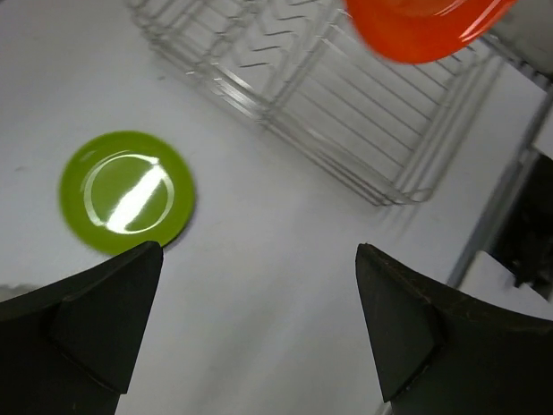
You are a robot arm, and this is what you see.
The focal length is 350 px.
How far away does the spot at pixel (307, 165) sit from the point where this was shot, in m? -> 0.48m
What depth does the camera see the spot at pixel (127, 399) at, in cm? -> 38cm
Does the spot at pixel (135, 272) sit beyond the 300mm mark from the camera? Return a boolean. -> false
